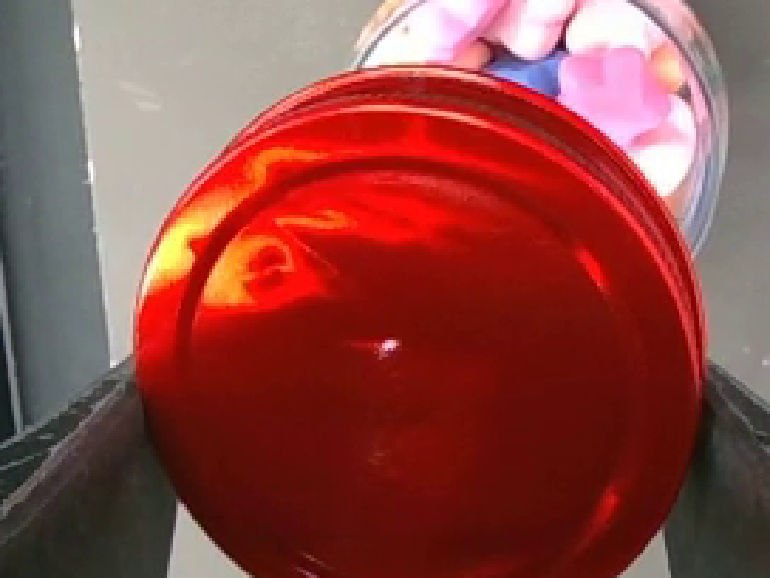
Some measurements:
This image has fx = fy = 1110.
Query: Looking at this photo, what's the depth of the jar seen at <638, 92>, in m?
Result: 0.220
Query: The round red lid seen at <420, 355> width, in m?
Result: 0.061
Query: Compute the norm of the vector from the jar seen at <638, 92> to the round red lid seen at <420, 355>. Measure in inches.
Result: 4.6
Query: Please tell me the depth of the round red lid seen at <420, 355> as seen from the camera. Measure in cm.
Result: 11.8
